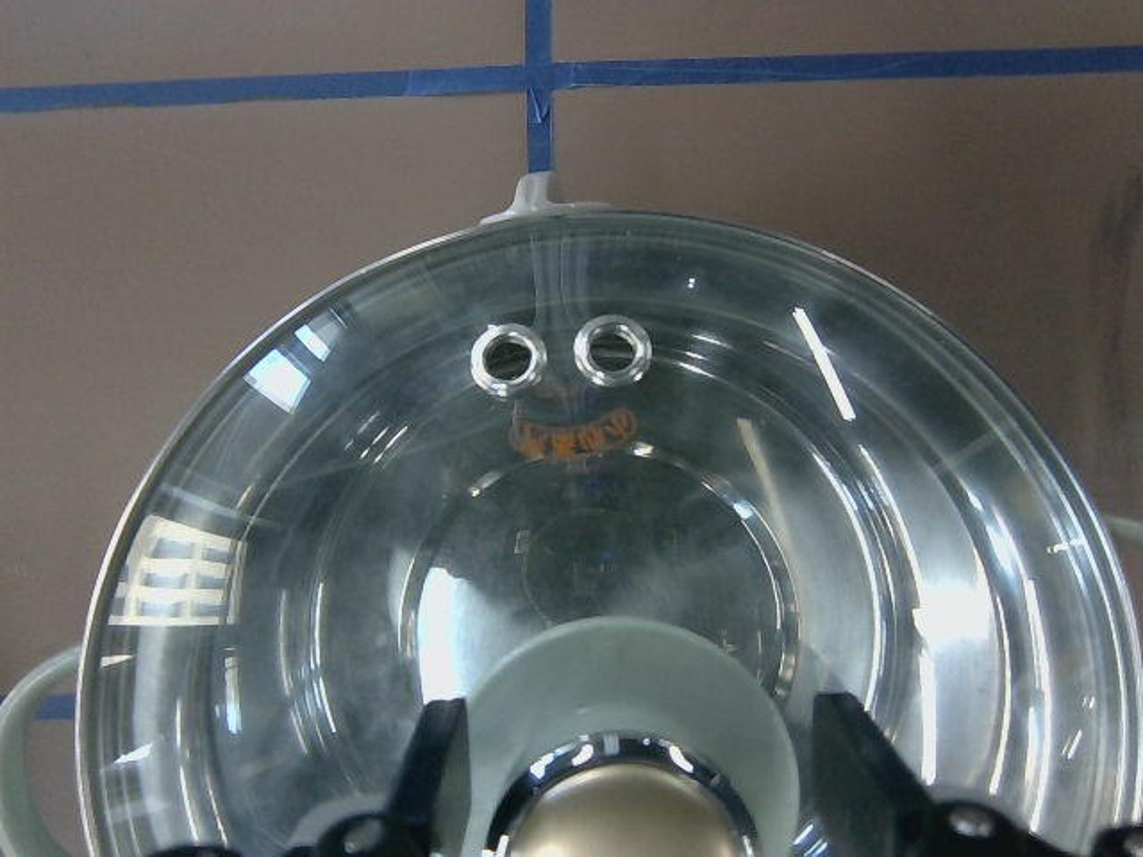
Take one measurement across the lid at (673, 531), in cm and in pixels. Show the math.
Physical size ~ 21.5 cm
Endpoints: (116, 533), (1100, 530)
Size in pixels = sqrt((1100 - 116)**2 + (533 - 530)**2) = 984 px
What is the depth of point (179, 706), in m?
0.20
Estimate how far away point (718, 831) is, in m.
0.13
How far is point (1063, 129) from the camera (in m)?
0.32
